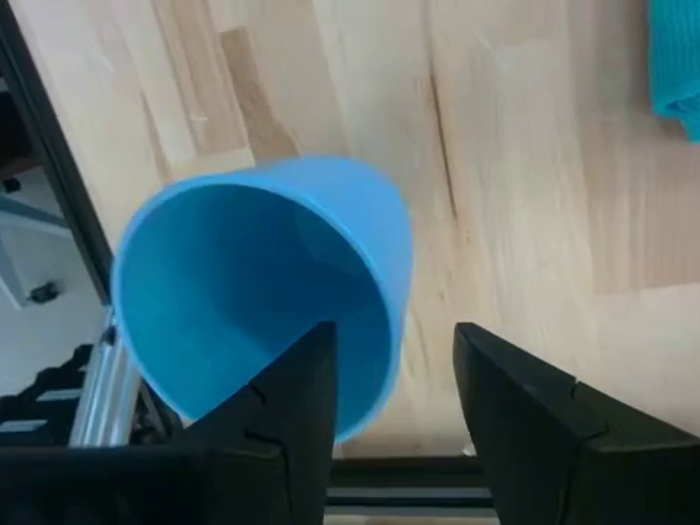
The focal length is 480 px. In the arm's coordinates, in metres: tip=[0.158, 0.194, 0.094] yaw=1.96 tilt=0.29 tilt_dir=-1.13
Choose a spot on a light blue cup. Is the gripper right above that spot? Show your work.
Light blue cup: pixel (248, 277)
Where the gripper would land: (458, 222)
Error right in the image ≈ -0.065 m
Error up in the image ≈ -0.009 m
Image right, in the arm's axes = (cos(yaw), sin(yaw)) = (cos(1.96), sin(1.96)) = (-0.379, 0.925)
Image up, in the arm's axes = (-sin(yaw), cos(yaw)) = (-0.925, -0.379)
Move = error right × image right + error up × image up = -0.065 × (-0.379, 0.925) + (-0.009) × (-0.925, -0.379) = (0.033, -0.057) m
Target = tip + move = (0.158, 0.194) + (0.033, -0.057) = (0.191, 0.137) m
Distance to move = √(0.033² + (-0.057)²) = 0.066 m
Lined up (within 0.02 m)? 0.066 ≥ 0.02, so no
